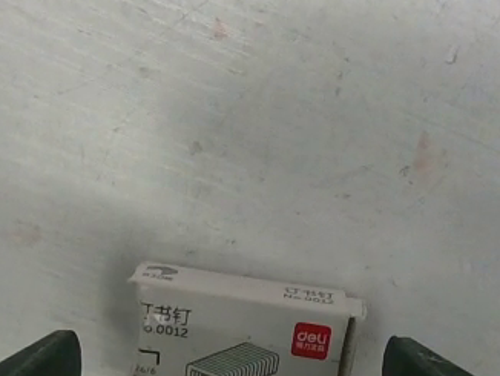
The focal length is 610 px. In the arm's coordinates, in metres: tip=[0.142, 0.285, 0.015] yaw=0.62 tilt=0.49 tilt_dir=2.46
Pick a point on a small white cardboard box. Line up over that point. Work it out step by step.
Small white cardboard box: at (230, 341)
Going straight down, the gripper lands at: (230, 347)
Error right in the image ≈ 0.001 m
Error up in the image ≈ 0.003 m
Image right, in the arm's axes = (cos(yaw), sin(yaw)) = (cos(0.62), sin(0.62)) = (0.814, 0.581)
Image up, in the arm's axes = (-sin(yaw), cos(yaw)) = (-0.581, 0.814)
Move = error right * image right + error up * image up = 0.001 * (0.814, 0.581) + 0.003 * (-0.581, 0.814) = (-0.001, 0.003) m
New position = tip + move = (0.142, 0.285) + (-0.001, 0.003) = (0.141, 0.288) m
Length of the move = sqrt((-0.001)^2 + 0.003^2) = 0.003 m
Lined up to begin with (within 0.02 m)? 0.003 < 0.02, so yes
